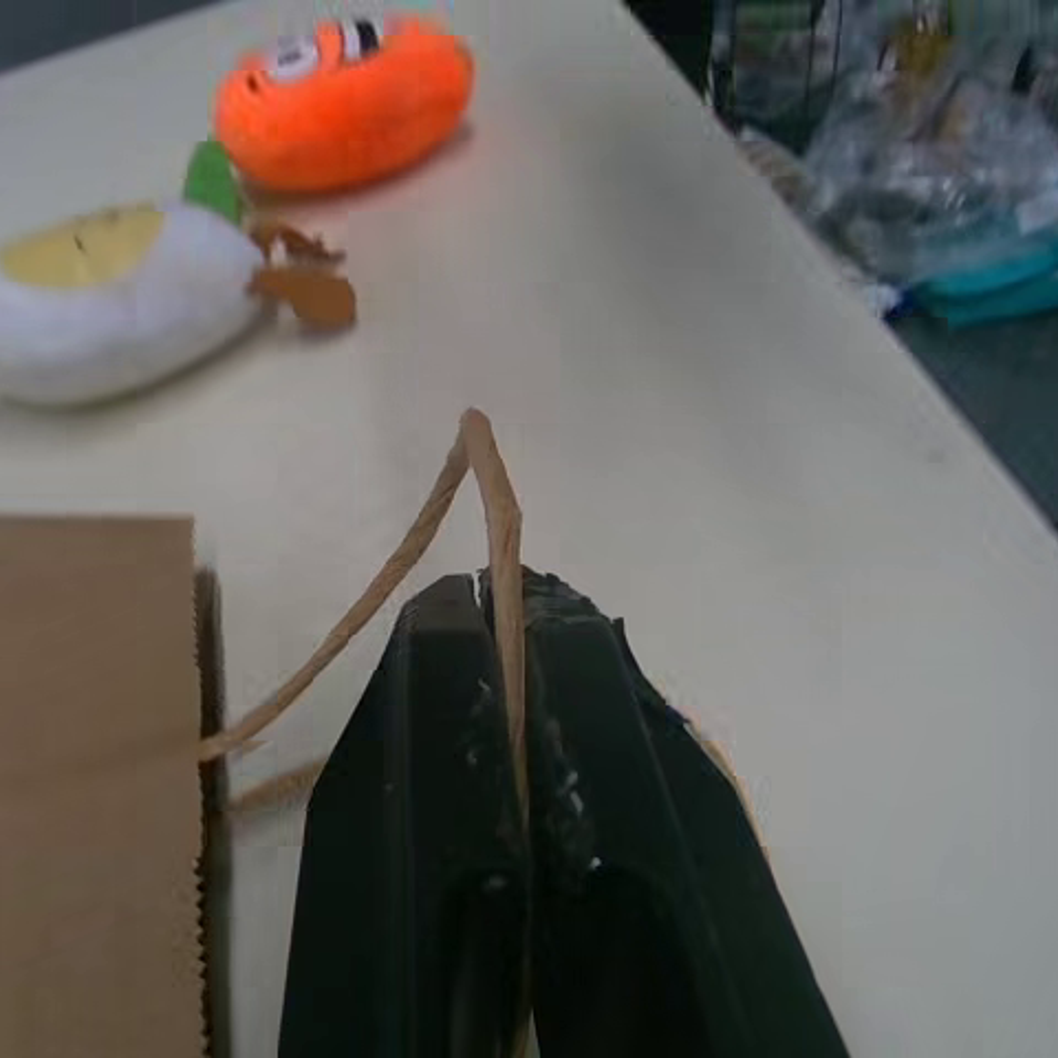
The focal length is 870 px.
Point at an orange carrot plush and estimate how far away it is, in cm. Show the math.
Location: (327, 111)
Edges: (227, 153), (468, 51)
Apparent size = sqrt((468 - 227)^2 + (153 - 51)^2) = 262 px
Actual size ≈ 9.2 cm
Depth = focal length * actual size / apparent size = 870 * 9.2 / 262 = 30.5 cm
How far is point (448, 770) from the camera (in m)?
0.062
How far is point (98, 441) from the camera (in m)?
0.251
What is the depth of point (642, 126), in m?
0.286
